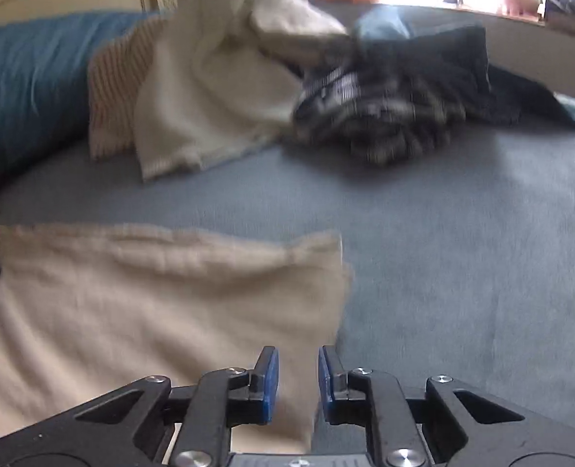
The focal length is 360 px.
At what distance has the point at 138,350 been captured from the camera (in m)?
0.198

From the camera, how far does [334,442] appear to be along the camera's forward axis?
15.8cm

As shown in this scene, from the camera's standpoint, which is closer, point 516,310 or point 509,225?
point 516,310

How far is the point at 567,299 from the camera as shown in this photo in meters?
0.199

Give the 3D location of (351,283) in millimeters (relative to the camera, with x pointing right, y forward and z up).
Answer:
(43, 242, -34)

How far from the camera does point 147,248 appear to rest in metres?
0.270

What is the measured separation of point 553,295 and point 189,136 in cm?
42.6

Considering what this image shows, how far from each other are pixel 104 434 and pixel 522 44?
1552 millimetres

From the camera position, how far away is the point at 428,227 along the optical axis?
28.0 cm

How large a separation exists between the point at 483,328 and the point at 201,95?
474 mm

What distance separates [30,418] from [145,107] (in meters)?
0.424

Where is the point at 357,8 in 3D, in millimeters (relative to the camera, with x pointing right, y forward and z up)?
(294, 1364, 999)

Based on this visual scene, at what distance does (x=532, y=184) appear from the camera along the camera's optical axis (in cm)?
31.6

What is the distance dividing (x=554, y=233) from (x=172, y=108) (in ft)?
1.545

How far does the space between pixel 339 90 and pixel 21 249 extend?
398 millimetres

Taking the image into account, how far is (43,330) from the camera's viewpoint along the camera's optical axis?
215mm

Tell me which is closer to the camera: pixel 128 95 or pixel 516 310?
pixel 516 310

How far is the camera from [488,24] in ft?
3.560

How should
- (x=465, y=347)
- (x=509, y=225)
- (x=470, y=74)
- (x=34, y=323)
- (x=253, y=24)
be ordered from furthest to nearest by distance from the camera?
(x=253, y=24), (x=470, y=74), (x=509, y=225), (x=34, y=323), (x=465, y=347)

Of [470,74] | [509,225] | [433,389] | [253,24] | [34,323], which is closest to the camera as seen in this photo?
[433,389]

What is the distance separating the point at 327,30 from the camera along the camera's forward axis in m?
0.533

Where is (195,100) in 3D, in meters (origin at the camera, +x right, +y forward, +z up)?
(-0.133, 0.494, 0.195)
